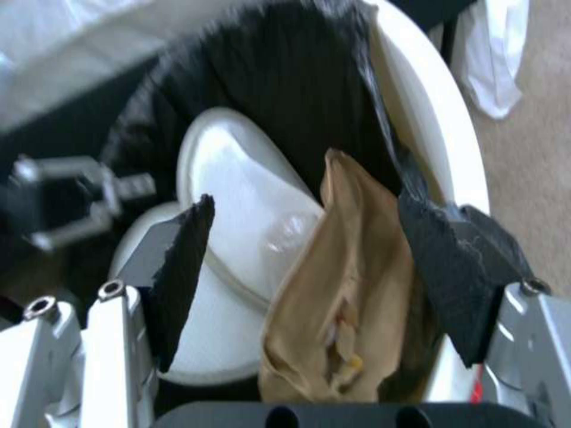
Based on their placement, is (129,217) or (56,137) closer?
(129,217)

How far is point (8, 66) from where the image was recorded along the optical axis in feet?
1.156

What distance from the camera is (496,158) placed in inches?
23.39

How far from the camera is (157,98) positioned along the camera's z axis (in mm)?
239

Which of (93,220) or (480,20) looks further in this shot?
(480,20)

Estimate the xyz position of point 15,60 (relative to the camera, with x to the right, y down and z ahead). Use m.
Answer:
(-0.332, -0.142, 0.353)

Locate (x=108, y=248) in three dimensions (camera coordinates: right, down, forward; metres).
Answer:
(-0.146, 0.020, 0.236)

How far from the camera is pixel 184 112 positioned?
9.88 inches

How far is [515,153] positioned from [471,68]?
163mm

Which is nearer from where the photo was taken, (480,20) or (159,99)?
(159,99)

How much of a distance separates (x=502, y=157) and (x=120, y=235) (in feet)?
2.261

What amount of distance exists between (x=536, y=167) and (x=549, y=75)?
0.782ft

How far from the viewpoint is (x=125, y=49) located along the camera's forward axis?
0.400 m

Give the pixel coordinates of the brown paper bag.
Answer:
(351, 280)

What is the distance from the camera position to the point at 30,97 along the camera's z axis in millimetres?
382

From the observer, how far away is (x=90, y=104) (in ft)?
1.376

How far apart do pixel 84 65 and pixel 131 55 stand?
0.196ft

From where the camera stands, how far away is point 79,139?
1.416 feet
